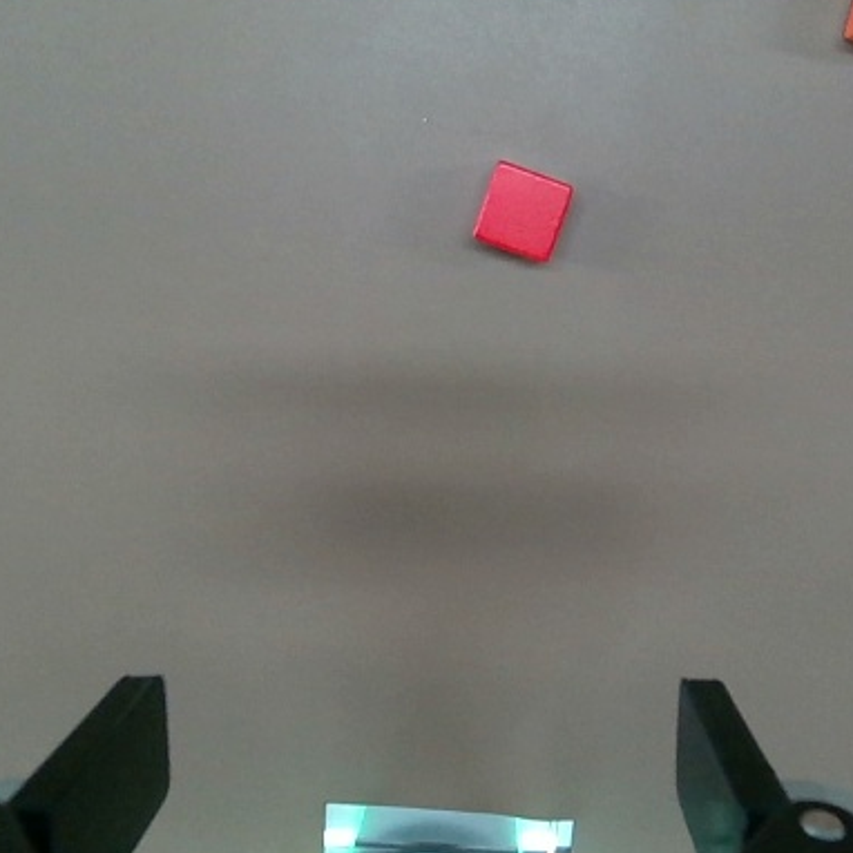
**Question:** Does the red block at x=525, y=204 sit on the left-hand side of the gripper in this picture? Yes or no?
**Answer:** no

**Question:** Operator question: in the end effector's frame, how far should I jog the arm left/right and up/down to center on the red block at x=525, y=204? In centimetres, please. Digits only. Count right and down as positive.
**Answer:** [3.8, -13.2]

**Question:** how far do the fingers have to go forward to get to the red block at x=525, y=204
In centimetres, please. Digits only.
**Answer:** 39.3

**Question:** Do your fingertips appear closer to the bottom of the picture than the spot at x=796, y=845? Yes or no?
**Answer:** no

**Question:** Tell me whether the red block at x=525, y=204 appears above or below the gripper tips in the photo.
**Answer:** above

